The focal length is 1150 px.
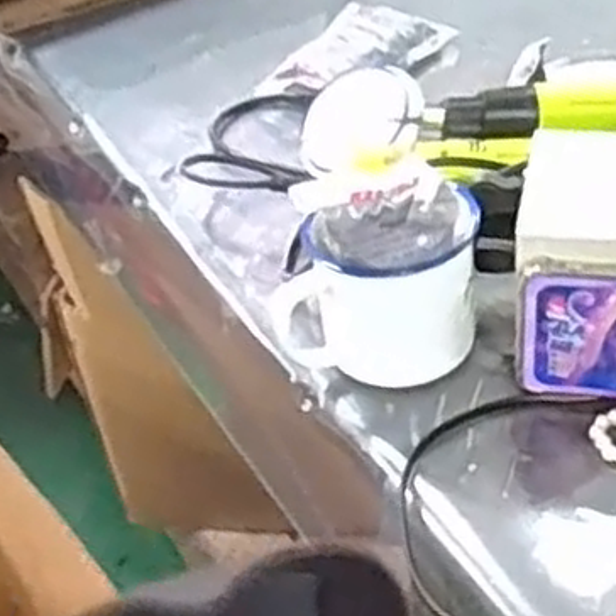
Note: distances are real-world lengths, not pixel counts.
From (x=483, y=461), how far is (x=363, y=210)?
138 mm

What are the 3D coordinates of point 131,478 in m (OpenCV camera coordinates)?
(-0.203, 0.197, 1.335)

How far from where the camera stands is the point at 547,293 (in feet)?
1.750

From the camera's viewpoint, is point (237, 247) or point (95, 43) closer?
point (237, 247)

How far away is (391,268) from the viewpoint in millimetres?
543

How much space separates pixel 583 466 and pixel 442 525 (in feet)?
0.251

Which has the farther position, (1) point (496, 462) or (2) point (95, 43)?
(2) point (95, 43)

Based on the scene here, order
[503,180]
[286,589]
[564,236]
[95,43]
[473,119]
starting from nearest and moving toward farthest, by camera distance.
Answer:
[286,589]
[564,236]
[503,180]
[473,119]
[95,43]

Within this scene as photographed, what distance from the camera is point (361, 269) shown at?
1.796ft

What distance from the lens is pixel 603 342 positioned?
543mm

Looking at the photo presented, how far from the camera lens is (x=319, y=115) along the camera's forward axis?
745mm

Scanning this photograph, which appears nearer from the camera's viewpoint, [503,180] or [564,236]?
[564,236]

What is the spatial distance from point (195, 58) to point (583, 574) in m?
0.577

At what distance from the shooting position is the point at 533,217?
21.39 inches

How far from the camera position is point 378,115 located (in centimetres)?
71.9

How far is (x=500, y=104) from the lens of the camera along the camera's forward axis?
70.4 centimetres

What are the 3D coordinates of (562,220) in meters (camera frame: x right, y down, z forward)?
(0.121, -0.041, 0.542)

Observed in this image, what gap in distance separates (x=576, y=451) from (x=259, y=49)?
499mm

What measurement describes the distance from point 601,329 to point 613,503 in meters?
0.083

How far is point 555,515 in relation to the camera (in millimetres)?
525

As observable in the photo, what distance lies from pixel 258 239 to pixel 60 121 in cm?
28.0

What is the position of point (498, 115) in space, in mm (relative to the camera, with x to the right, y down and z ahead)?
(116, -116, 699)

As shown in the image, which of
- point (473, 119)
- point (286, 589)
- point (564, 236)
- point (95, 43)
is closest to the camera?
point (286, 589)
